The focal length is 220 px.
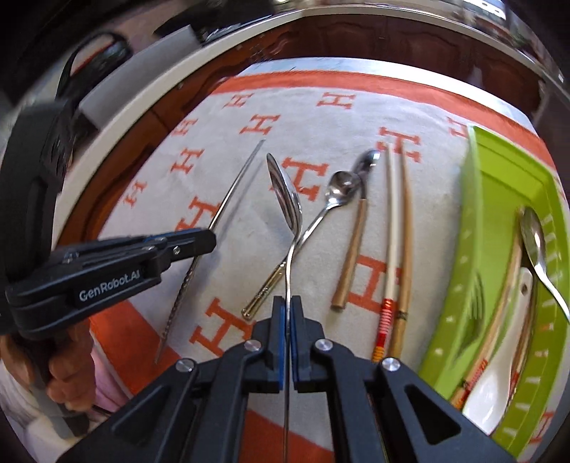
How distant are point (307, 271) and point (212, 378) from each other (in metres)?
0.11

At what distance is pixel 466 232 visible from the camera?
111 mm

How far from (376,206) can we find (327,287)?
0.252 ft

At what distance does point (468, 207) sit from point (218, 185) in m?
0.24

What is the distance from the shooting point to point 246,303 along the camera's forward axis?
159mm

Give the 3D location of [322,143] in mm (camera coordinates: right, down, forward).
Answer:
(38, -107, 208)

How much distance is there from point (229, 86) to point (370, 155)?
368 mm

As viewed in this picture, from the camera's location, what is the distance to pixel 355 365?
0.07 m

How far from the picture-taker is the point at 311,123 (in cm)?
22.8

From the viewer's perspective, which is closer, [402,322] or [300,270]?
[402,322]

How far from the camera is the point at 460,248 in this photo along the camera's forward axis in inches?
4.68

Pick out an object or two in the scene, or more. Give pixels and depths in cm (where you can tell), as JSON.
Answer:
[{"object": "big spoon", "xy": [285, 203], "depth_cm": 14.7}, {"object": "green tray", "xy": [499, 185]}]

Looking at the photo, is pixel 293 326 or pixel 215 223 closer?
pixel 293 326

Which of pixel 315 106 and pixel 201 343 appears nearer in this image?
pixel 201 343

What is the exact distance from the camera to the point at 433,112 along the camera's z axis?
193 mm

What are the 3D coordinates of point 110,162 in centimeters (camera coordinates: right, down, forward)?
(-35.6, -16.8, 31.2)

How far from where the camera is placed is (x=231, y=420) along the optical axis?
4.3 cm

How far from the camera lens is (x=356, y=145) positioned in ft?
0.64
